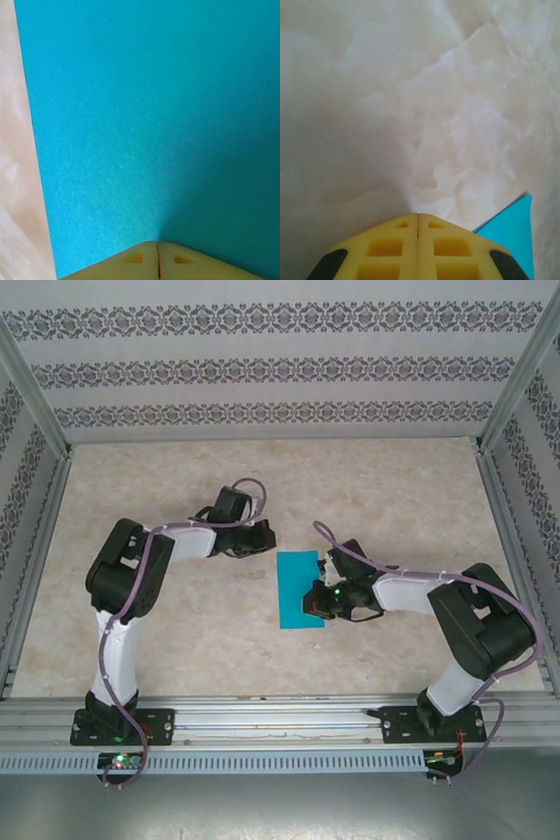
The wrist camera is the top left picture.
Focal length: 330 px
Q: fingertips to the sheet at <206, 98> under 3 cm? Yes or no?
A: no
